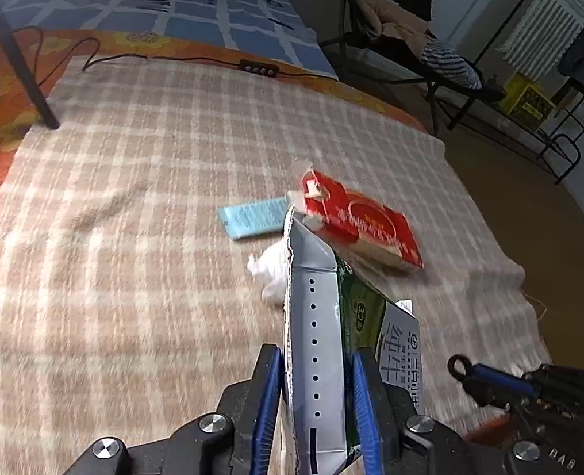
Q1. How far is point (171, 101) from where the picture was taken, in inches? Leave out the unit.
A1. 15.4

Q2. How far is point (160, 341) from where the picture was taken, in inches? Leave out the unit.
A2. 8.8

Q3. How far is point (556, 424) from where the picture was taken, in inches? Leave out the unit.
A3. 6.1

